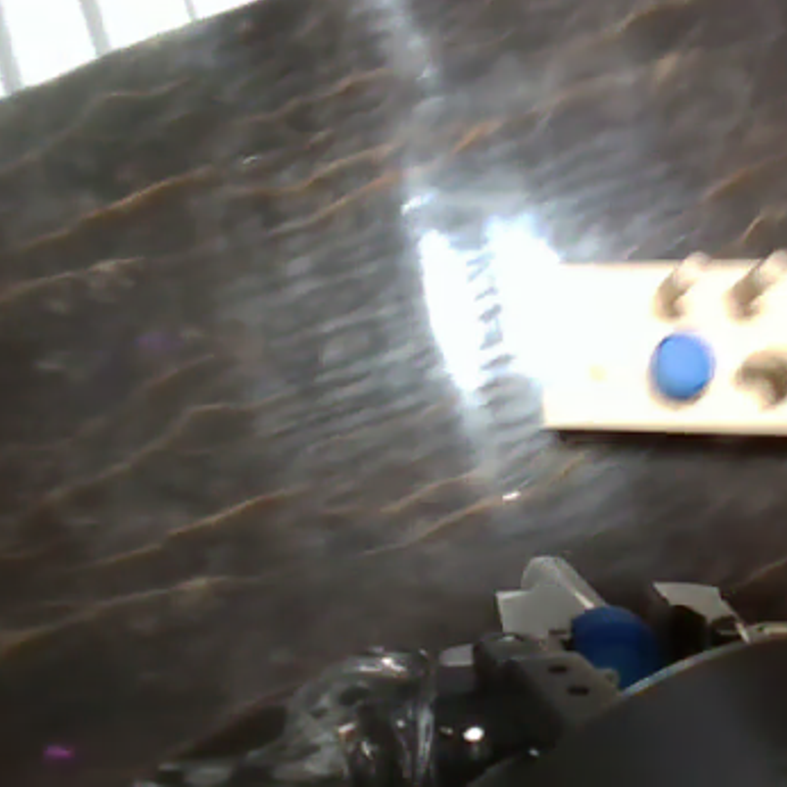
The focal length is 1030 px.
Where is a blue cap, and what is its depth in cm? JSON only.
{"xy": [681, 369], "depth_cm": 32.7}
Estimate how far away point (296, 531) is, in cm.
44.8
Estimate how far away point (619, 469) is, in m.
0.436
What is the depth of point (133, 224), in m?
0.461
